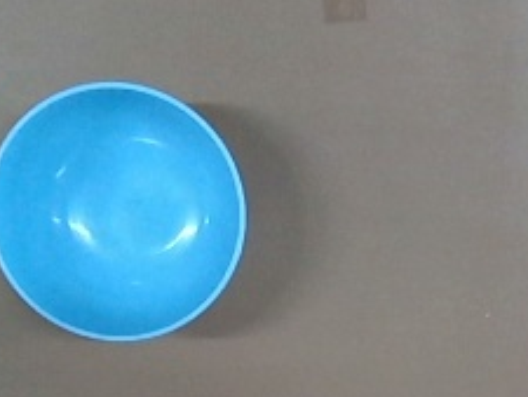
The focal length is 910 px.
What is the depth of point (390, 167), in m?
0.528
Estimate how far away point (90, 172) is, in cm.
51.5
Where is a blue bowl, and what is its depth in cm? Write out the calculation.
Location: (118, 193)
Edge pixels: (116, 83), (116, 339)
Apparent size = 339 - 83 = 256 px
Actual size ≈ 13.5 cm
Depth = focal length * actual size / apparent size = 910 * 13.5 / 256 = 48.0 cm
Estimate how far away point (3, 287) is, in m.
0.534
